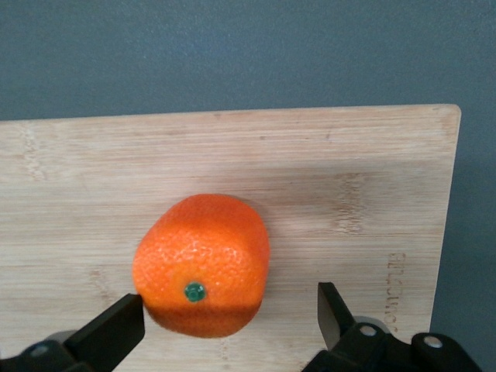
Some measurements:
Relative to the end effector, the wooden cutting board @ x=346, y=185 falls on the right.
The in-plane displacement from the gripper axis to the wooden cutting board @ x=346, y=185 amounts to 6 centimetres to the right and 6 centimetres up.
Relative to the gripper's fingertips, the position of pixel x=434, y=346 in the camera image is lower.
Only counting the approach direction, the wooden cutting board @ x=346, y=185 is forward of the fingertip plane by 1 centimetre.
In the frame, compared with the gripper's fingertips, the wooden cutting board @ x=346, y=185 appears higher.
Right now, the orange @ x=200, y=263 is 5 centimetres from the gripper tips.
